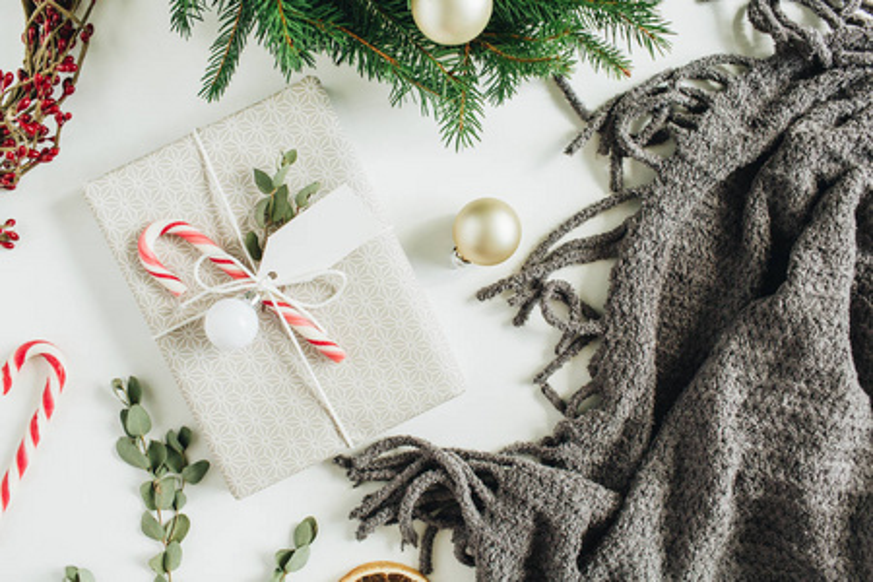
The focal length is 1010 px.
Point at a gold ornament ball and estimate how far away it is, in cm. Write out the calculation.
Position in the image: (485, 231)
Opposite edges: (454, 247), (517, 216)
Apparent size = √((517 - 454)² + (247 - 216)²) = 70 px
Physical size ≈ 4.3 cm
Depth = focal length · physical size / apparent size = 1010 · 4.3 / 70 = 62.0 cm
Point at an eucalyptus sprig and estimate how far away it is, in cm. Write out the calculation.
Position in the image: (276, 202)
Opposite edges: (253, 257), (295, 150)
Apparent size = √((295 - 253)² + (257 - 150)²) = 115 px
Physical size ≈ 7.2 cm
Depth = focal length · physical size / apparent size = 1010 · 7.2 / 115 = 63.2 cm
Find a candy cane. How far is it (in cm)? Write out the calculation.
Position in the image: (229, 270)
Opposite edges: (142, 231), (344, 352)
Apparent size = √((344 - 142)² + (352 - 231)²) = 235 px
Physical size ≈ 14.6 cm
Depth = focal length · physical size / apparent size = 1010 · 14.6 / 235 = 62.7 cm
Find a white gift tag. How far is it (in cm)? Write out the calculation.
Position in the image: (319, 237)
Opposite edges: (258, 276), (369, 208)
Apparent size = √((369 - 258)² + (276 - 208)²) = 130 px
Physical size ≈ 8.1 cm
Depth = focal length · physical size / apparent size = 1010 · 8.1 / 130 = 62.9 cm
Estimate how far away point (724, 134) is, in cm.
66.2
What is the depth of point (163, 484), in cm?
66.8
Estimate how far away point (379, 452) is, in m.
0.669
